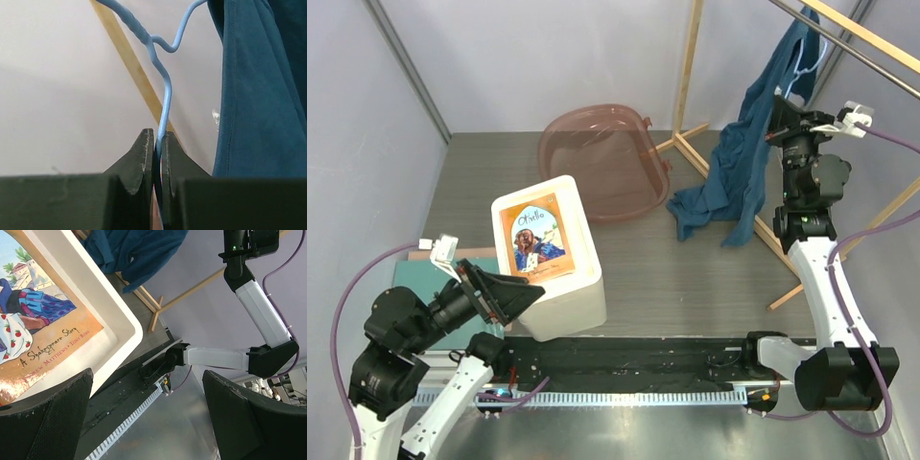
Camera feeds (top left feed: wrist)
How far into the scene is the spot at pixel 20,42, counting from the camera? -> approximately 56.0 cm
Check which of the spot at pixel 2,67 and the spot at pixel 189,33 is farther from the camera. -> the spot at pixel 2,67
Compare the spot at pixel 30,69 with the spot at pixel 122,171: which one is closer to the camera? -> the spot at pixel 122,171
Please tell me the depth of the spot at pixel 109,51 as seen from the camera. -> approximately 54.0 cm
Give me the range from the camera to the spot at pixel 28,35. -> approximately 55.1 cm
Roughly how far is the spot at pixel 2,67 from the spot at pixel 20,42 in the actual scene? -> approximately 8.3 cm
